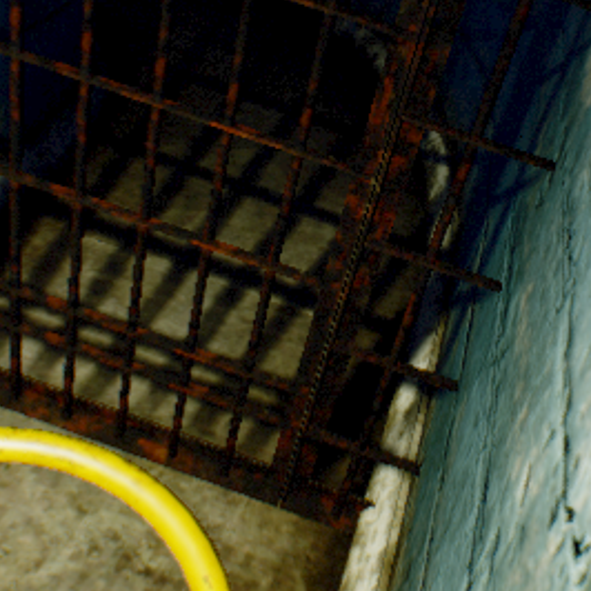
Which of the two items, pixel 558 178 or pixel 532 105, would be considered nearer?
pixel 558 178

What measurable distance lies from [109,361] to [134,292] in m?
0.26

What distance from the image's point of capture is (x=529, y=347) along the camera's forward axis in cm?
100

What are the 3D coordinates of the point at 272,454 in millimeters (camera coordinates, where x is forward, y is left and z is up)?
(2196, 45, -427)

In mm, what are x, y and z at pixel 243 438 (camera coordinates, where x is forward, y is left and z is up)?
(2220, 128, -386)

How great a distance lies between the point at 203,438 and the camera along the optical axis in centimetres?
220

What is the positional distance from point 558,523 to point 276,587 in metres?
1.37

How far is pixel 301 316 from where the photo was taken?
261 centimetres

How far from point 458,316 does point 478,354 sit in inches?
24.7

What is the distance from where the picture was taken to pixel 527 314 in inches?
42.8

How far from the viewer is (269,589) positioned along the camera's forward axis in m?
1.93

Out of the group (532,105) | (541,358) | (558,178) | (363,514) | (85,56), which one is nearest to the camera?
(541,358)

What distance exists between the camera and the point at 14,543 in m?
1.93

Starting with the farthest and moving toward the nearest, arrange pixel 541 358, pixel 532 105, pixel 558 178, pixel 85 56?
pixel 532 105
pixel 85 56
pixel 558 178
pixel 541 358

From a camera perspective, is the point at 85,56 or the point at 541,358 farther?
the point at 85,56

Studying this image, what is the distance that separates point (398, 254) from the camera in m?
1.46

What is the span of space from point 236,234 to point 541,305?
198 centimetres

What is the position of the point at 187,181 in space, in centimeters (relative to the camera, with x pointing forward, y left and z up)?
(308, 44, 51)

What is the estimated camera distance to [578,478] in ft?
2.12

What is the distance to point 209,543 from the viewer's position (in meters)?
1.93

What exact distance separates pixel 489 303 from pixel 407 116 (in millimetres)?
489

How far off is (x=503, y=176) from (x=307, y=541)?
44.7 inches
